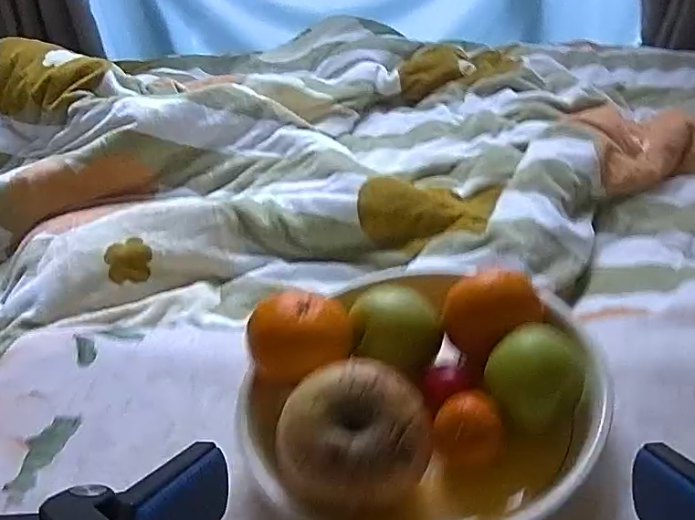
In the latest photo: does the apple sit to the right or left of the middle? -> right
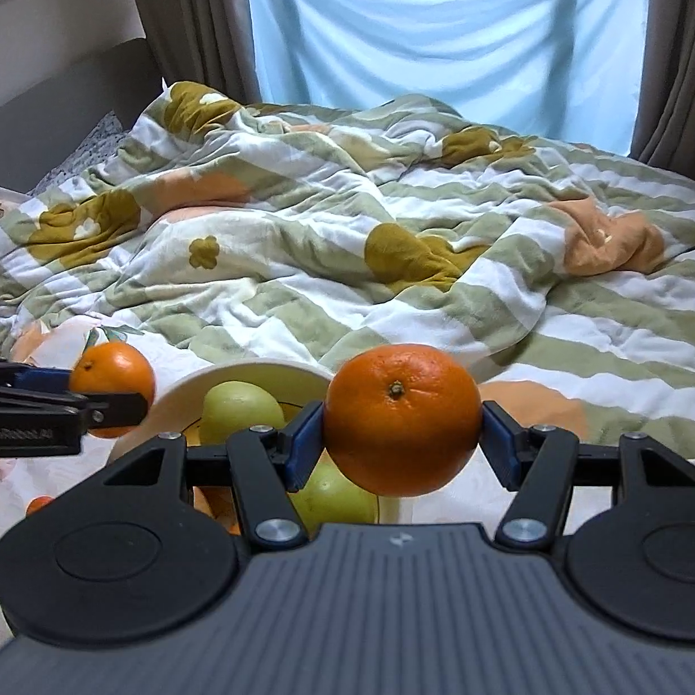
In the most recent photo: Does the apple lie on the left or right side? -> left
